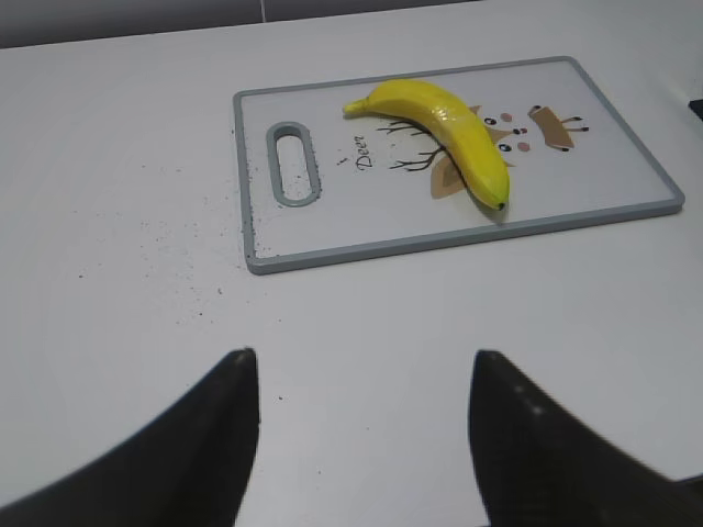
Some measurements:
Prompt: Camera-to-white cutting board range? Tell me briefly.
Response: Maybe 46.9 centimeters.

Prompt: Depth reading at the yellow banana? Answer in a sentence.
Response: The camera is 46.5 centimeters from the yellow banana.

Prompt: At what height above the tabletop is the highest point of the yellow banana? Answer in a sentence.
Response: Its top is 3.6 centimeters up.

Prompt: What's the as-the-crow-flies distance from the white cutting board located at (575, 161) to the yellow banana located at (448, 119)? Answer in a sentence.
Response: It comes to 11.6 centimeters.

